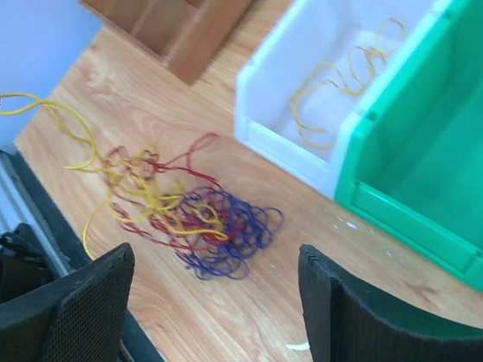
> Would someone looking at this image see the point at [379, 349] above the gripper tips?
No.
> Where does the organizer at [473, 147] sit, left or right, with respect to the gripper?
Hmm, right.
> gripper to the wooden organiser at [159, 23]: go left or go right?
The answer is left.
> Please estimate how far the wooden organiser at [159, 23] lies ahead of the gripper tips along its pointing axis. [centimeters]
About 41.0 cm, forward only.
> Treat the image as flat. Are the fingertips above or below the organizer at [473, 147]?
The fingertips appear below the organizer at [473, 147] in the image.
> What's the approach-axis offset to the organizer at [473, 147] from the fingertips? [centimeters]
Around 14.6 cm to go.
